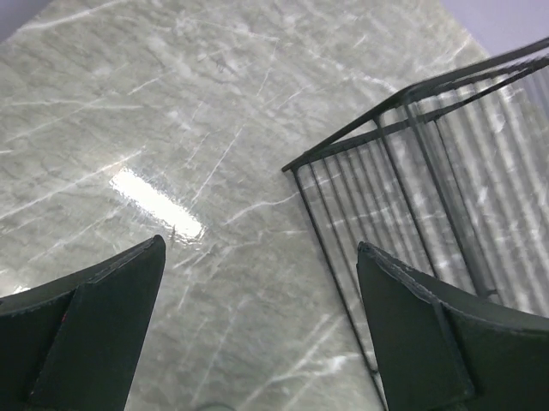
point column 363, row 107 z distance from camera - 0.366 meters
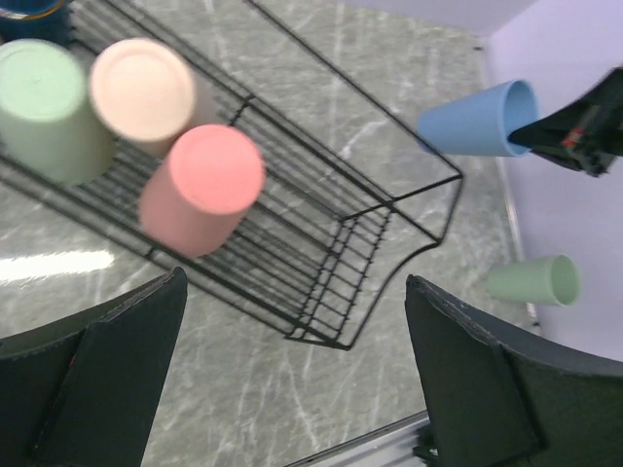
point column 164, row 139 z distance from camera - 0.240 meters
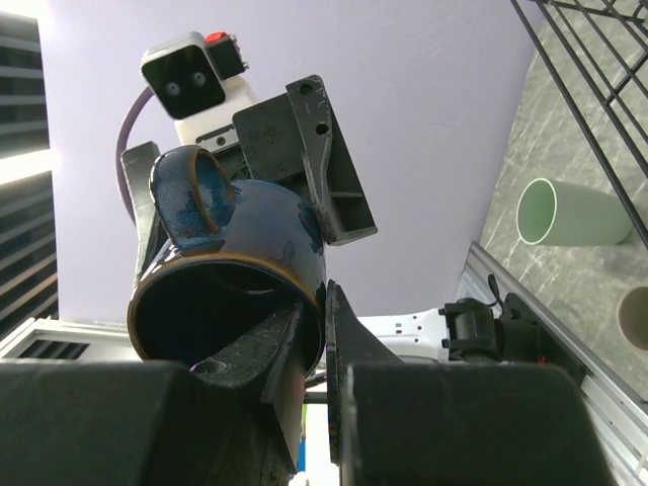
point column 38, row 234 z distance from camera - 2.750 meters
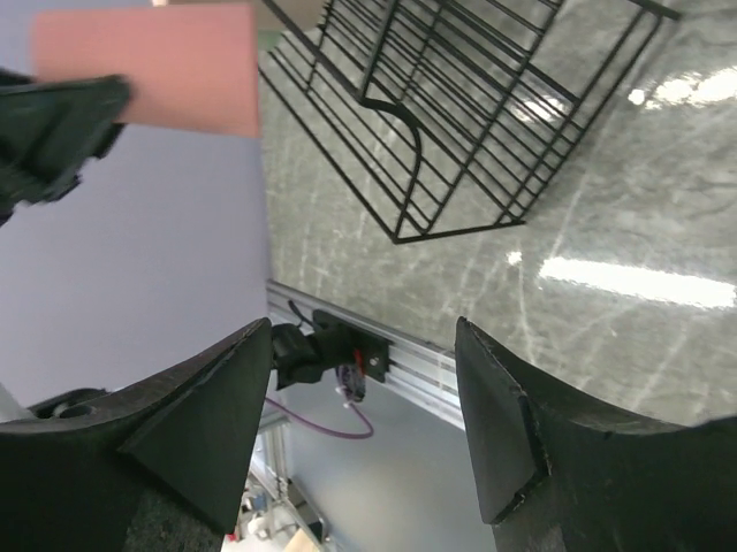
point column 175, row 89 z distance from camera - 0.270 meters
